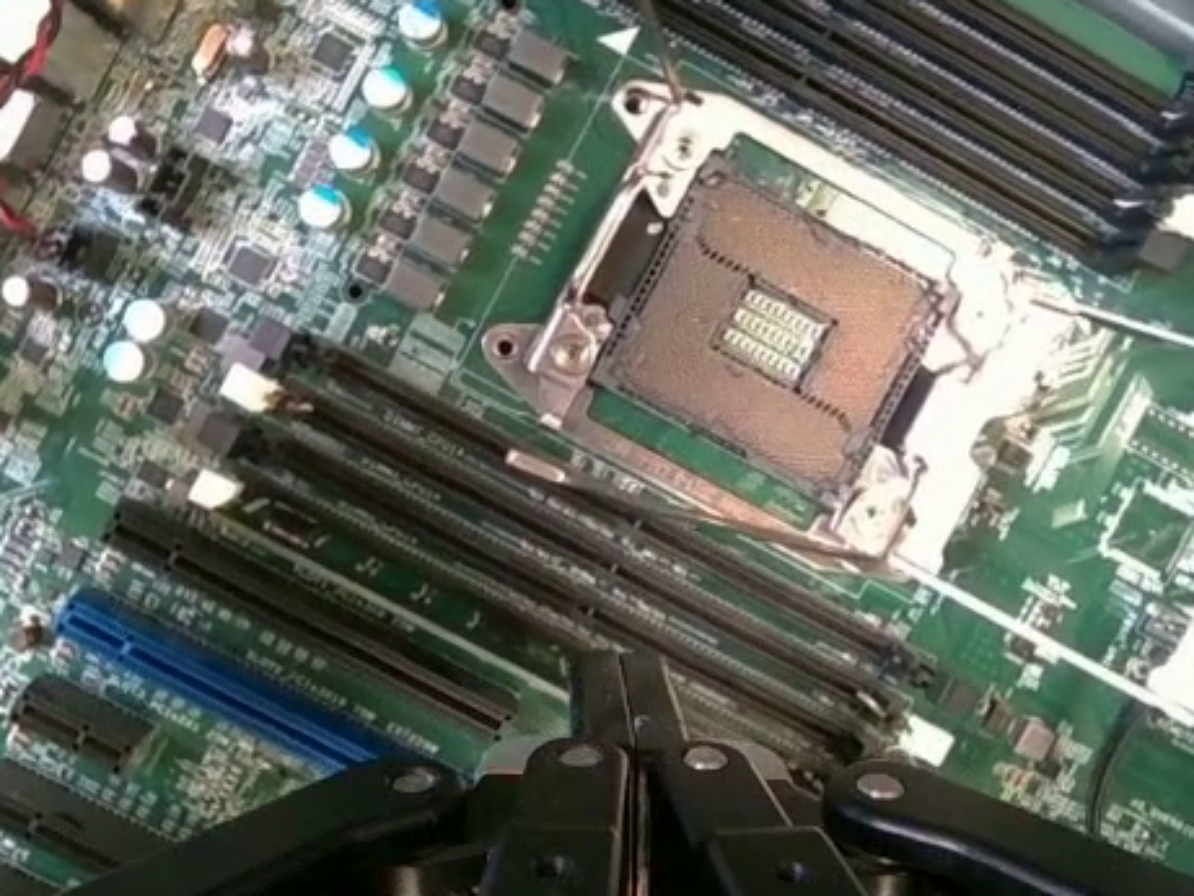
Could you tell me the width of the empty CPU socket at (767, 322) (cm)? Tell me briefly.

The empty CPU socket at (767, 322): about 5.8 cm.

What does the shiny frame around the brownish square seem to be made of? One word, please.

metal

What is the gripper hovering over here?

a green computer motherboard

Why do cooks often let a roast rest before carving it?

so it keeps its juices

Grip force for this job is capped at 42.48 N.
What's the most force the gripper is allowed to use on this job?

42.48 N

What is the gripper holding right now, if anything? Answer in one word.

nothing

